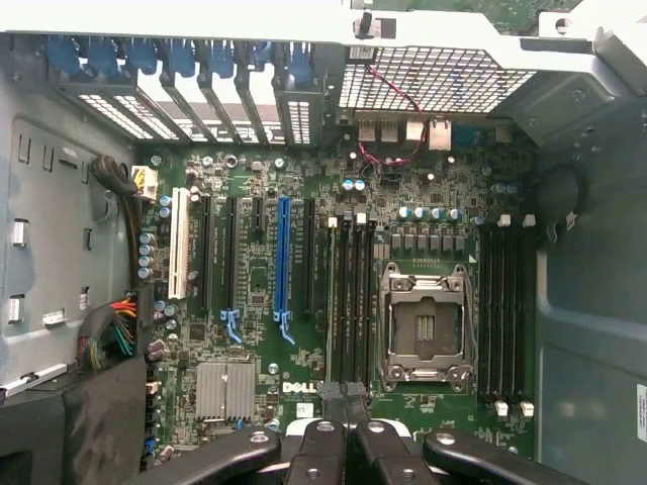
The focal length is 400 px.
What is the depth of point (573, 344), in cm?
27.9
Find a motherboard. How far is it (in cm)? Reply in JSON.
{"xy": [304, 270], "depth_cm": 31.4}
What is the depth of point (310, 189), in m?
0.326
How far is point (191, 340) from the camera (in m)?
0.318
